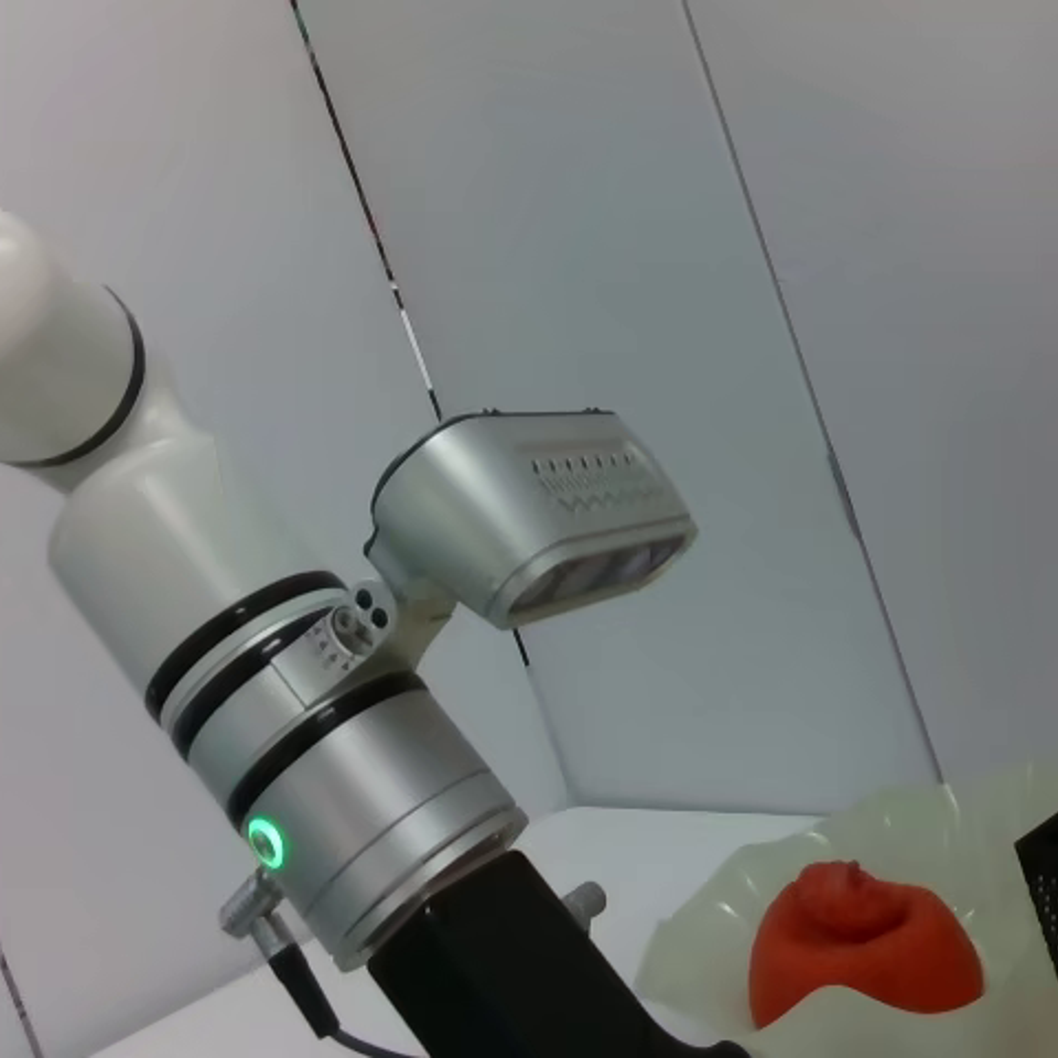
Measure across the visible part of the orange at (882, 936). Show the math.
True span ≈ 8.1 cm
Opposite edges: (751, 948), (964, 930)
Span in pixels = √((964 - 751)² + (948 - 930)²) = 214 px
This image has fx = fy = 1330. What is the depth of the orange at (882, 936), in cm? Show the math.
Distance from the camera = focal length × true span / span in pixels = 1330 × 8.1 / 214 = 50.3 cm
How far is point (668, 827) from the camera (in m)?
0.90
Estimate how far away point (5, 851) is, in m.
0.84
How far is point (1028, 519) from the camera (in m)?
0.62
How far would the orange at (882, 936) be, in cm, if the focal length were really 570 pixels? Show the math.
Distance from the camera = focal length × true span / span in pixels = 570 × 8.1 / 214 = 21.6 cm
